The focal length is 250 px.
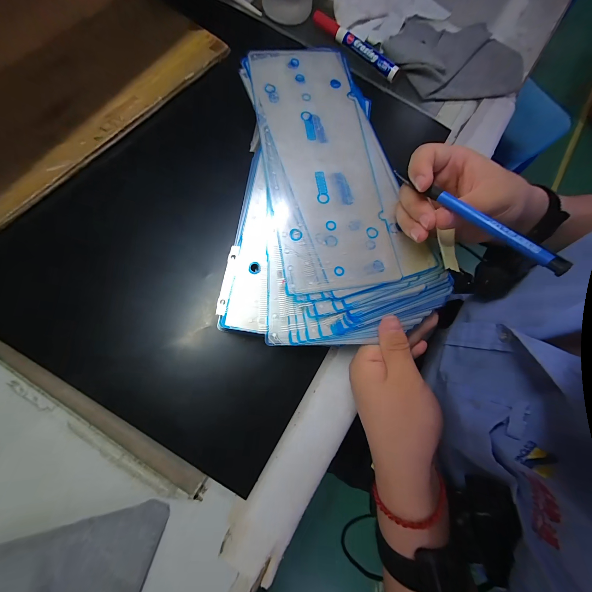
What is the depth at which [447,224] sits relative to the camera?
7.81 inches

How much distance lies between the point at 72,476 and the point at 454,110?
59.5 cm

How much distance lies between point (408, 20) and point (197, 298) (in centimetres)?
64.3

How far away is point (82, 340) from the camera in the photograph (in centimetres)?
51.9

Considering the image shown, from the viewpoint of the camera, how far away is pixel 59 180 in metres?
0.258

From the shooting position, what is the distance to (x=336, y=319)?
8.66 inches

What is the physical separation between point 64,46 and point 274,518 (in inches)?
20.86

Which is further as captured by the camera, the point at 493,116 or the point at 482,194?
the point at 493,116

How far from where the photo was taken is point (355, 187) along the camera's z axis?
0.254 metres

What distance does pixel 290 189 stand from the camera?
0.246m

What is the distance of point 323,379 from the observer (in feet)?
0.805

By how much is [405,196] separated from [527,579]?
27.2 centimetres

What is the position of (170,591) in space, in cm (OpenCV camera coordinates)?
(-13.0, 30.5, 26.3)

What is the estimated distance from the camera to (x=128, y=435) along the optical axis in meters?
0.222

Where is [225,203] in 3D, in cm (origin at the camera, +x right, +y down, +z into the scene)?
(-15.6, -20.5, 56.6)

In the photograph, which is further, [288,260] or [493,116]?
[493,116]

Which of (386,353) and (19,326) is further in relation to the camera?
(19,326)

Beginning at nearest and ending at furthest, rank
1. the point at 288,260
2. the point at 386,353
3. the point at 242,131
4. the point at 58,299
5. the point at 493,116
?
the point at 386,353 → the point at 288,260 → the point at 493,116 → the point at 242,131 → the point at 58,299

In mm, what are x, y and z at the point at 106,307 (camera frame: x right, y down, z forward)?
(-410, 24, 549)

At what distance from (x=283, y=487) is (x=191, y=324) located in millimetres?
499

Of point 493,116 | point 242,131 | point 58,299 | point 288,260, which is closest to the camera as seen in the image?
point 288,260

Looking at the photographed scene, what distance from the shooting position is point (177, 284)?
616mm

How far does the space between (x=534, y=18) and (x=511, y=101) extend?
0.219m
